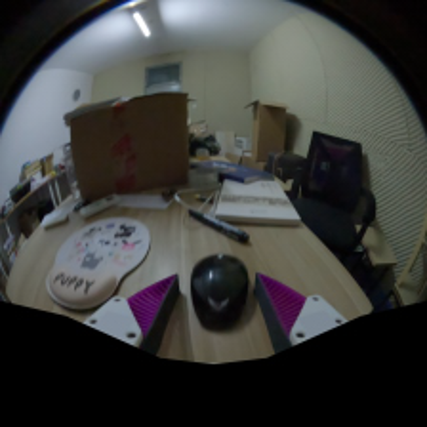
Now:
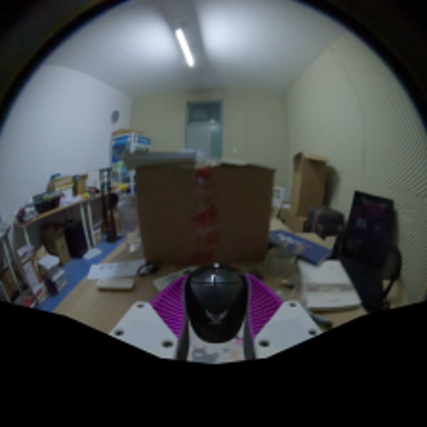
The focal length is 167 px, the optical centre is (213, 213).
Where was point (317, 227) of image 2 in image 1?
[277, 170]
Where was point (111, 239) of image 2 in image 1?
hidden
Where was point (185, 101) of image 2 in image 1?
[144, 67]
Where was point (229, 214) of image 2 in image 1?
[143, 138]
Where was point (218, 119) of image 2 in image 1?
[177, 79]
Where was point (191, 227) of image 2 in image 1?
[112, 157]
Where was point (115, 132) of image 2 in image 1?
[77, 109]
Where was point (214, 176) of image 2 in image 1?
[127, 108]
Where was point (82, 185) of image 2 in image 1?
[49, 165]
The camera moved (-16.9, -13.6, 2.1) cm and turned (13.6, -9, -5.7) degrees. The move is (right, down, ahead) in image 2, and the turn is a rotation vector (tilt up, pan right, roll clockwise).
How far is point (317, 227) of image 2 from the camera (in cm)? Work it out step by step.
Same point in image 1: (277, 170)
Lens distortion: too large to triangulate
Depth by eye ≈ 155.3 cm
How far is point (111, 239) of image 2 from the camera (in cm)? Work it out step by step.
Same point in image 1: hidden, so can't triangulate
Depth by eye ≈ 230.1 cm
